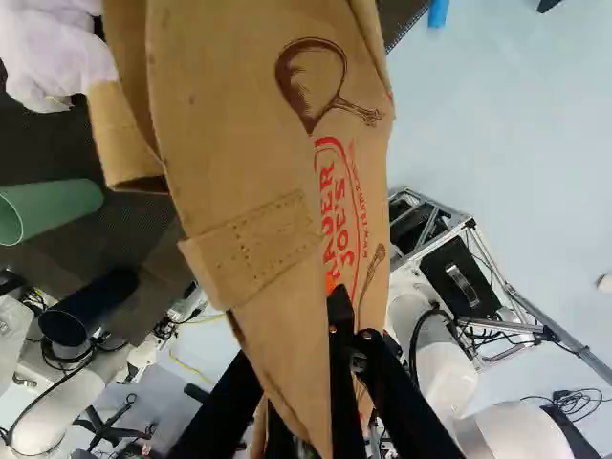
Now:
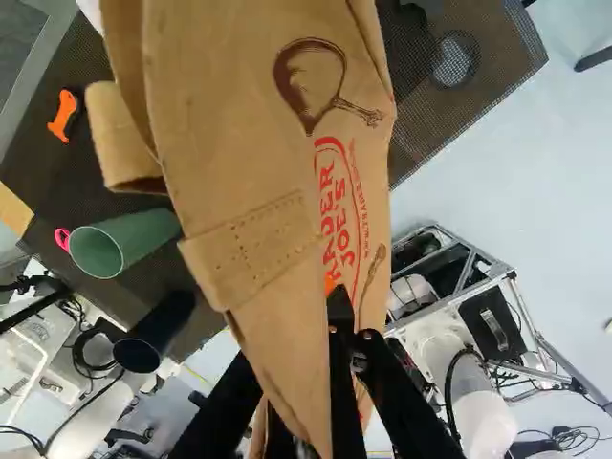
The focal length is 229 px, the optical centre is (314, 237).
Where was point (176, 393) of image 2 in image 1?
[170, 386]
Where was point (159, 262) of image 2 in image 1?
[92, 238]
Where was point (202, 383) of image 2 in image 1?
[194, 375]
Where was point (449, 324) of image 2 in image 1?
[411, 282]
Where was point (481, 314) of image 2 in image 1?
[446, 270]
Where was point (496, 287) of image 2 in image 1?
[457, 238]
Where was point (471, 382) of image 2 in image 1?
[429, 335]
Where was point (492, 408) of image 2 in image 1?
[448, 359]
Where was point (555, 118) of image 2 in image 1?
[522, 65]
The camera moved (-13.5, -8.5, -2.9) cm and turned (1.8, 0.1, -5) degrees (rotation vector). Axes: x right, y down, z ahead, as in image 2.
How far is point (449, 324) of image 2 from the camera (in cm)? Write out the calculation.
Same point in image 1: (411, 282)
Lens distortion: small
Without the rotation = (411, 282) rotated by (-1.8, -0.1, 5) degrees = (407, 298)
Parallax in x = 407 - 449 = -42 px
Pixels from centre = 407 - 314 = 93 px
Depth = (focal length * move right - pixels from centre * move ahead) / parallax = (229 * (-13.5) - 93 * (-2.9)) / (-42) = (-3091.5 - (-269.7)) / (-42) = -2821.8 / (-42) = 67.2 cm
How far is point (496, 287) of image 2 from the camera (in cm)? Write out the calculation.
Same point in image 1: (457, 238)
Lens distortion: small
Without the rotation = (457, 238) rotated by (-1.8, -0.1, 5) degrees = (456, 258)
Parallax in x = 456 - 496 = -40 px
Pixels from centre = 456 - 314 = 142 px
Depth = (focal length * move right - pixels from centre * move ahead) / parallax = (229 * (-13.5) - 142 * (-2.9)) / (-40) = (-3091.5 - (-411.8)) / (-40) = -2679.7 / (-40) = 67.0 cm
